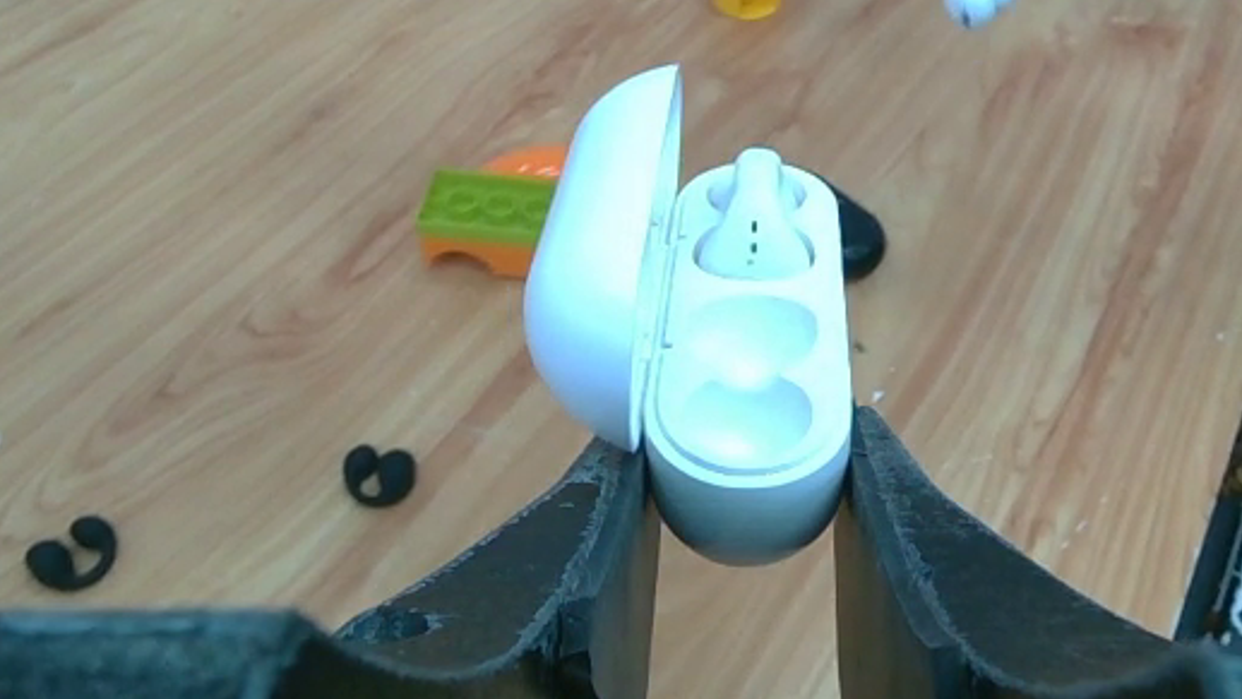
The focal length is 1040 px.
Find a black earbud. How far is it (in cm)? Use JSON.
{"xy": [51, 568], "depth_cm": 34.3}
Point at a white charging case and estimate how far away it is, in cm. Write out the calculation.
Pixel: (688, 361)
Edge pixels: (569, 155), (844, 466)
Span in pixels = sqrt((844 - 569)^2 + (466 - 155)^2) = 415 px
Actual span: about 4.9 cm
Distance from the camera = focal length * actual span / span in pixels = 1040 * 4.9 / 415 = 12.3 cm
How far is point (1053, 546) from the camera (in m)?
0.39
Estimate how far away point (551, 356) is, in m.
0.11
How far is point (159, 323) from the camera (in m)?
0.42
